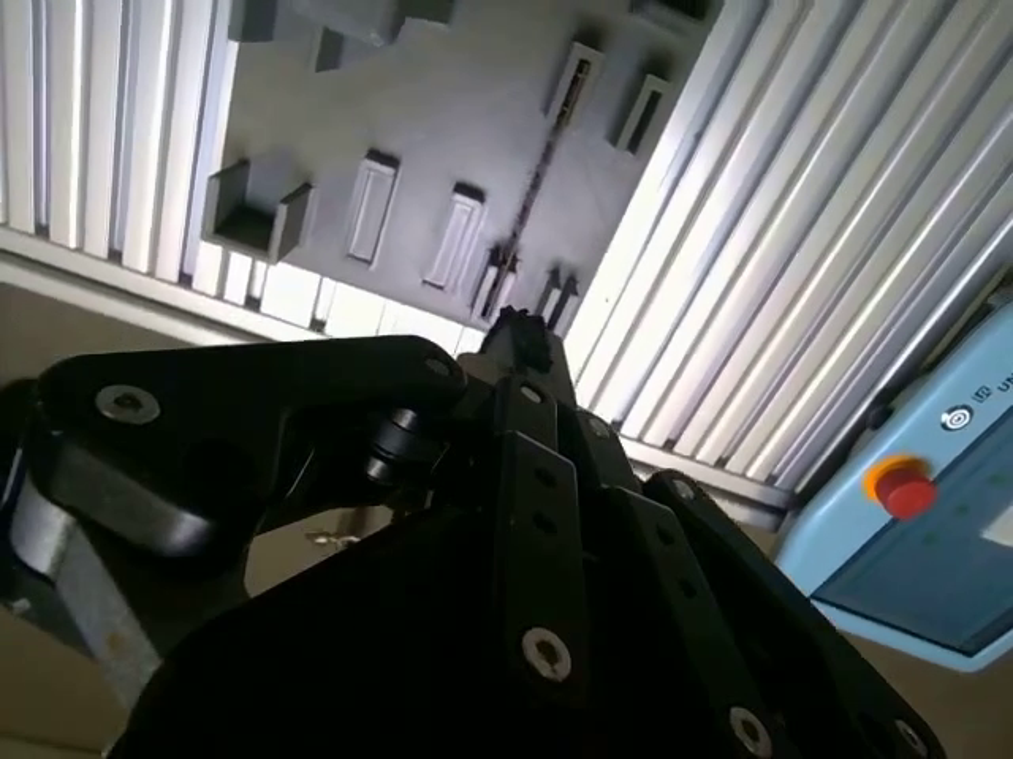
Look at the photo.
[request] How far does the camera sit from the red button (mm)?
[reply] approximately 355 millimetres
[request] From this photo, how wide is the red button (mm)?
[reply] approximately 30 millimetres
